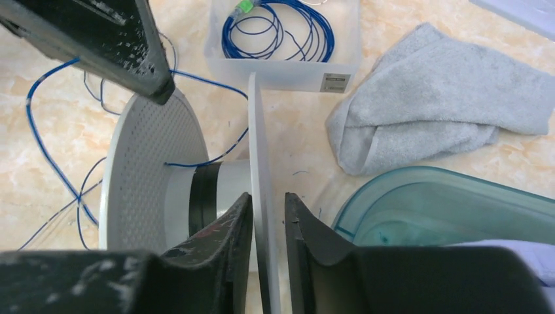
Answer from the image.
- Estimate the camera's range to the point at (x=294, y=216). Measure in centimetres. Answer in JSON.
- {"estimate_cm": 10.6}
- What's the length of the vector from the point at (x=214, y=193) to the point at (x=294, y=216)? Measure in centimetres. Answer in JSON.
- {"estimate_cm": 8.9}
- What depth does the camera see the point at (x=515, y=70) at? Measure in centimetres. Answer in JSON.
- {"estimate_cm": 34.6}
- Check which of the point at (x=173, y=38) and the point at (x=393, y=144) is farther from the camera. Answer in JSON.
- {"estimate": "point at (x=173, y=38)"}
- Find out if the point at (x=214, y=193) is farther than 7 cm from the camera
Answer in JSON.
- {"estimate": true}
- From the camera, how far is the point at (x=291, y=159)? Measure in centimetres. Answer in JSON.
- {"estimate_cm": 32.8}
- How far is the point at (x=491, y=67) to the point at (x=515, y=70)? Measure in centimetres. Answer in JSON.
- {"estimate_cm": 3.1}
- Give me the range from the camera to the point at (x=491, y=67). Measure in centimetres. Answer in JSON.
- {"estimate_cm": 34.5}
